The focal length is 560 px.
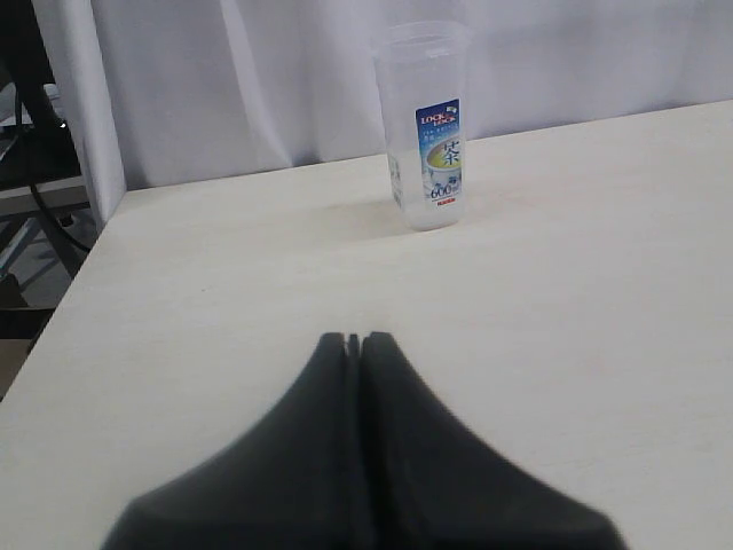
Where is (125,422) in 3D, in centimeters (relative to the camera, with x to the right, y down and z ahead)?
(-15.5, 11.2, 36.9)

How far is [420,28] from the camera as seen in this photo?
23.13 inches

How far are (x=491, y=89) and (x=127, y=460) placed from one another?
1.744 ft

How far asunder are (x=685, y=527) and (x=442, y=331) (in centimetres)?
18.0

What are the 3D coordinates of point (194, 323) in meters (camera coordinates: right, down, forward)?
(-0.135, 0.059, 0.448)

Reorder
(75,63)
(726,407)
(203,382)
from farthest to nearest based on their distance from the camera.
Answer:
(75,63), (203,382), (726,407)

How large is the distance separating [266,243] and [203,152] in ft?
0.61

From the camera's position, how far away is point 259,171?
2.221 feet

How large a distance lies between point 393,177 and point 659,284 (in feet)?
0.77

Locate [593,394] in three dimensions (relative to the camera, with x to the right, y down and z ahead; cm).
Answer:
(13.8, 8.7, 34.1)

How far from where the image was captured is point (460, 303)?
16.83 inches

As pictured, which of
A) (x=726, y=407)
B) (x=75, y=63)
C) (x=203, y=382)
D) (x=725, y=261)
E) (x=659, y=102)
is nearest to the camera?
(x=726, y=407)

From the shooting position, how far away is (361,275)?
0.47m

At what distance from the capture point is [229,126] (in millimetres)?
641

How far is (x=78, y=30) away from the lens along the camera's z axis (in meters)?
0.55

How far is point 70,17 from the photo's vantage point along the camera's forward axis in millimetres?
541

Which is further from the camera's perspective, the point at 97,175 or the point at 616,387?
the point at 97,175

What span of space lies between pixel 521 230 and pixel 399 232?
0.361ft

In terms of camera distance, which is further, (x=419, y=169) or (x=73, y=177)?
(x=73, y=177)

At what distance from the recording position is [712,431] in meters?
0.31

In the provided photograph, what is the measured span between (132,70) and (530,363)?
49.8 cm

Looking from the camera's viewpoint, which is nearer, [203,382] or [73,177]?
[203,382]

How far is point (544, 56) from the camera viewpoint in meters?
0.65
